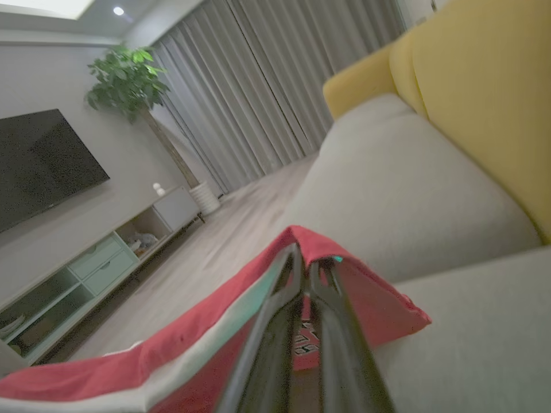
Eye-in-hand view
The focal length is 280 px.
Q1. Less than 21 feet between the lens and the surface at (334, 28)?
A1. Yes.

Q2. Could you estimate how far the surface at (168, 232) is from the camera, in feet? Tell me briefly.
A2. Maybe 9 feet.

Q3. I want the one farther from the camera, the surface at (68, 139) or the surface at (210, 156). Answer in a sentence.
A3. My answer is the surface at (210, 156).

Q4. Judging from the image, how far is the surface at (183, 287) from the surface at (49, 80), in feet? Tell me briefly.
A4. roughly 8 feet

